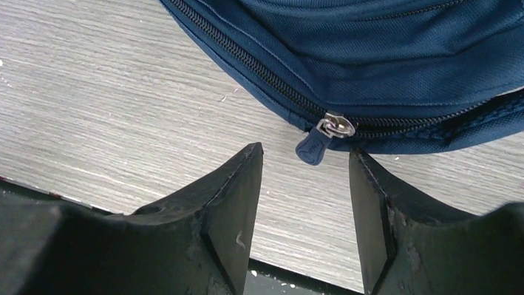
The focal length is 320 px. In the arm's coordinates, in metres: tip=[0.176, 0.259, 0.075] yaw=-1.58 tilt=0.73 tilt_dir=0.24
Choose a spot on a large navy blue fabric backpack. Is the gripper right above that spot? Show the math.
Large navy blue fabric backpack: at (417, 46)
Where the gripper would land: (303, 154)
Offset right in the picture: about 0.048 m
Offset up in the picture: about 0.048 m
Picture right, in the arm's axes = (cos(yaw), sin(yaw)) = (cos(-1.58), sin(-1.58)) = (-0.009, -1.000)
Picture up, in the arm's axes = (-sin(yaw), cos(yaw)) = (1.000, -0.009)
Move = offset right * picture right + offset up * picture up = 0.048 * (-0.009, -1.000) + 0.048 * (1.000, -0.009) = (0.048, -0.048) m
Goal = tip + move = (0.176, 0.259) + (0.048, -0.048) = (0.224, 0.211) m
Distance to move = sqrt(0.048^2 + (-0.048)^2) = 0.068 m
Lined up (within 0.02 m)? 0.068 >= 0.02, so no
